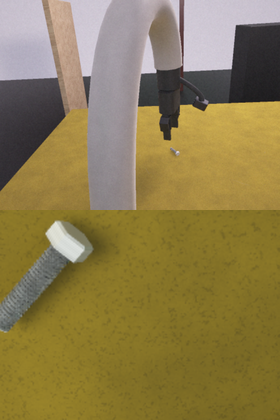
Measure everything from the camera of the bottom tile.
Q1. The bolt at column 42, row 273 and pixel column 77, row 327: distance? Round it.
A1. 1 inch

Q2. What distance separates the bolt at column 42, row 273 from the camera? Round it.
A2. 7 inches

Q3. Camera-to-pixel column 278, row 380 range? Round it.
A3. 8 inches

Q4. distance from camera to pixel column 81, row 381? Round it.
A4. 8 inches

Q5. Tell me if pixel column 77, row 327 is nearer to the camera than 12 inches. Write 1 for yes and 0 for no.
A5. 1

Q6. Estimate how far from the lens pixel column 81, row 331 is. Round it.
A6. 8 inches

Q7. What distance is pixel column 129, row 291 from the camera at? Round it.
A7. 7 inches

